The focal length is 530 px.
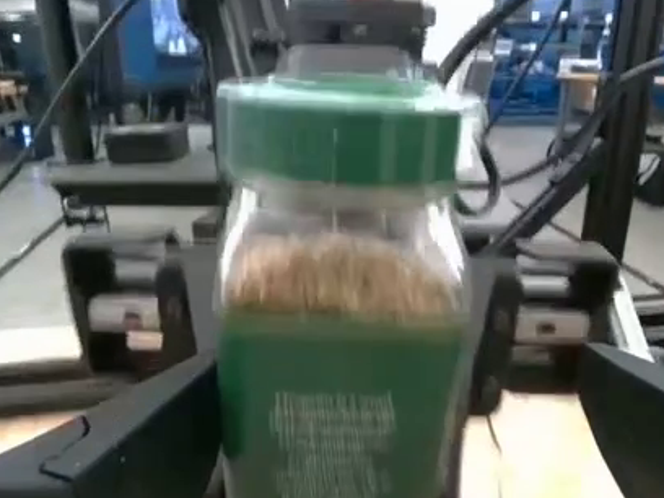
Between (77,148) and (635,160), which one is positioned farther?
(77,148)

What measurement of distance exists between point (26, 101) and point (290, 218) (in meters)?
5.81

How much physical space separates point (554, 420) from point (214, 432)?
0.45 m

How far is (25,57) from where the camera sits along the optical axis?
16.027ft

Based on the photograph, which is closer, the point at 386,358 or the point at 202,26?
the point at 386,358

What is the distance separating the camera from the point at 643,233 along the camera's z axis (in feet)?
11.38

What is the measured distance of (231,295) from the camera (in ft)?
0.27

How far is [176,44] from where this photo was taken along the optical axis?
2.916 ft

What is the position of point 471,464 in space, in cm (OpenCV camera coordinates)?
(11.3, 17.5, 41.7)

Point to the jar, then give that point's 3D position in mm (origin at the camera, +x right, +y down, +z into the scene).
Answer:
(339,331), at (1, 13, 81)

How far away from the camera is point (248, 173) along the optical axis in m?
0.08

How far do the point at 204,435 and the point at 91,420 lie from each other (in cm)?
2.3

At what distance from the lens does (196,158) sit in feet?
3.05

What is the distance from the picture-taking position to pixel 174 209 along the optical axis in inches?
34.15

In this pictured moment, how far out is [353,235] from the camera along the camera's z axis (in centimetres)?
7.8

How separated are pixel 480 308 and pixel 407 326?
0.08 m

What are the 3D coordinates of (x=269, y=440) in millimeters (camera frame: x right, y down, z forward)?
(-11, 32, 88)

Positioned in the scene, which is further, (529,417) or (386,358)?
(529,417)
